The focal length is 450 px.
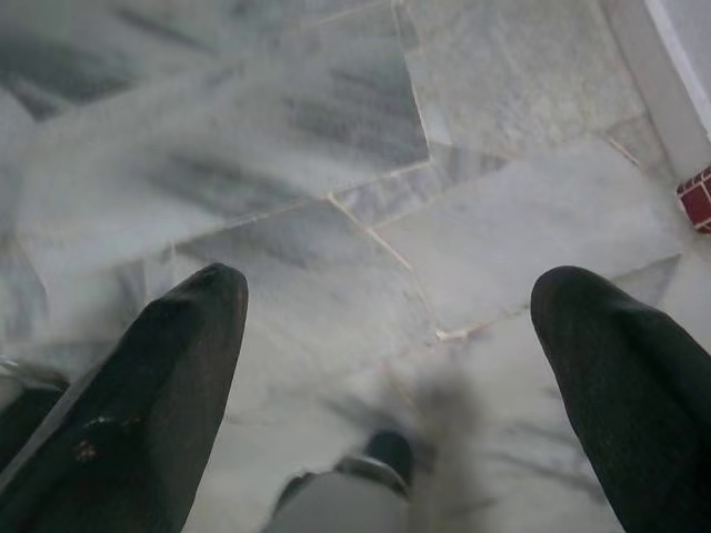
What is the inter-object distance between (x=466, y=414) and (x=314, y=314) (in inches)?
9.87

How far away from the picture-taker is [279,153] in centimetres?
73.2

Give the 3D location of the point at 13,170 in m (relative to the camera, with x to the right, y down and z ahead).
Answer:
(-0.647, -0.173, 0.849)

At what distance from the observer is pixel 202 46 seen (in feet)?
2.78

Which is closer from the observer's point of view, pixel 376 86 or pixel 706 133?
pixel 706 133

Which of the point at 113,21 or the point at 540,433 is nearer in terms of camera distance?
the point at 540,433

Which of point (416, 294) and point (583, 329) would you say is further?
point (416, 294)

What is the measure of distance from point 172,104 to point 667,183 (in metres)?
0.83

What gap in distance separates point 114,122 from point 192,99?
162mm

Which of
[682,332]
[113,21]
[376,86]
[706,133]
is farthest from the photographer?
[113,21]

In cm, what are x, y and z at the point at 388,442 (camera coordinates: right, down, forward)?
(4.4, 24.1, 59.5)

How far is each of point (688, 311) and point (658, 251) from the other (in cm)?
8.8

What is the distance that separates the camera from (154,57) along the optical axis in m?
0.86

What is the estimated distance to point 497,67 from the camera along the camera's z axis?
716 mm

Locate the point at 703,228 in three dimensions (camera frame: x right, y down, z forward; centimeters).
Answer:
(47.3, -4.5, 60.4)

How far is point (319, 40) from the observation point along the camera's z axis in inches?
30.58

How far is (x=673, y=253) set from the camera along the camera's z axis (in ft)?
2.03

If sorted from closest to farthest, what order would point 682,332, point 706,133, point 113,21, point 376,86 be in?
point 682,332 → point 706,133 → point 376,86 → point 113,21

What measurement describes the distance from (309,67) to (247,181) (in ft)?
0.75

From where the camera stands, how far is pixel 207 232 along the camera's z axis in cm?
71.7

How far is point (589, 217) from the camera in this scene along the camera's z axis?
0.65 metres

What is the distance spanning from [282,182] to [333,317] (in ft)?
0.76

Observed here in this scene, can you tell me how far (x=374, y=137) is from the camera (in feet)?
2.34
